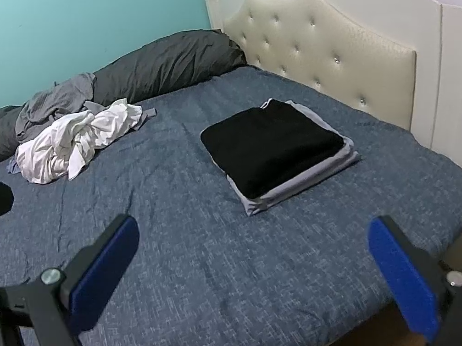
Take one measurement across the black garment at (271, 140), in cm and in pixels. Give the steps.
Real span: about 22.8 cm
Edges: (221, 168), (310, 119)
Span in pixels = sqrt((310 - 221)^2 + (168 - 119)^2) = 102 px
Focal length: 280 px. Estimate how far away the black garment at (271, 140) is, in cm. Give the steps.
Depth = focal length * real span / span in pixels = 280 * 22.8 / 102 = 62.6 cm
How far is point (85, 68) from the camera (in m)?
1.306
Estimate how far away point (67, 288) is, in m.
0.063
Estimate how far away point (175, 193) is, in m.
0.647
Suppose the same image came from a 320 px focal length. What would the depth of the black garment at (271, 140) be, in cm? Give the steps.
Depth = focal length * real span / span in pixels = 320 * 22.8 / 102 = 71.5 cm
